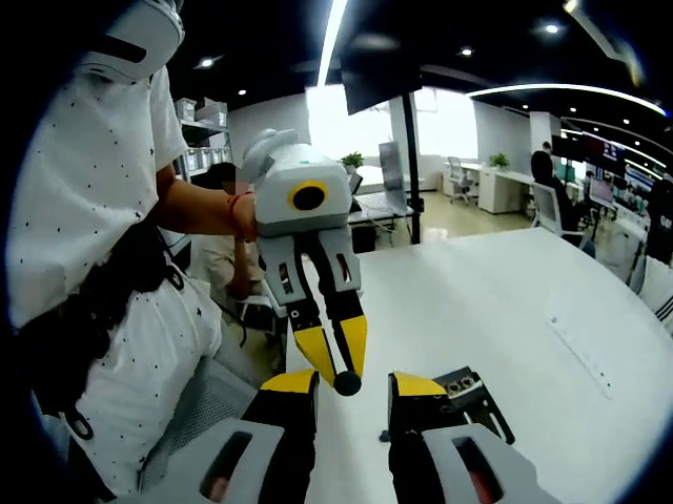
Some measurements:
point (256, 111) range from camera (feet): 9
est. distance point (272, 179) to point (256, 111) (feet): 13
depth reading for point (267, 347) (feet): 4
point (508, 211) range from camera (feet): 9
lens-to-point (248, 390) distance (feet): 1
